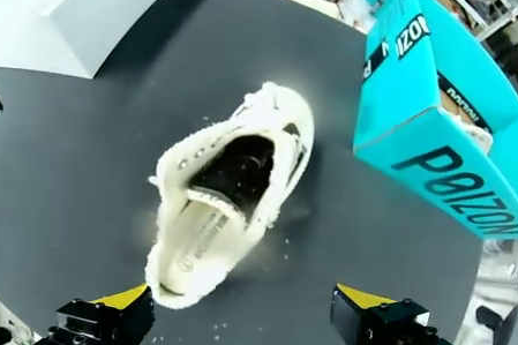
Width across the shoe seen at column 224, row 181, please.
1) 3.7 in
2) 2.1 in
1) 3.7 in
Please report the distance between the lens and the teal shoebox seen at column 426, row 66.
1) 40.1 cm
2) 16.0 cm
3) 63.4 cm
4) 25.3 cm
2) 16.0 cm
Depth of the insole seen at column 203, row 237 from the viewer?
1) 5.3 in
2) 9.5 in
2) 9.5 in
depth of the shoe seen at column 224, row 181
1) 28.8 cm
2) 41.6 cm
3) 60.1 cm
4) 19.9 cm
4) 19.9 cm
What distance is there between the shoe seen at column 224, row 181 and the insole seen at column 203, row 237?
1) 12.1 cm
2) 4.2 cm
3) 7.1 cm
3) 7.1 cm
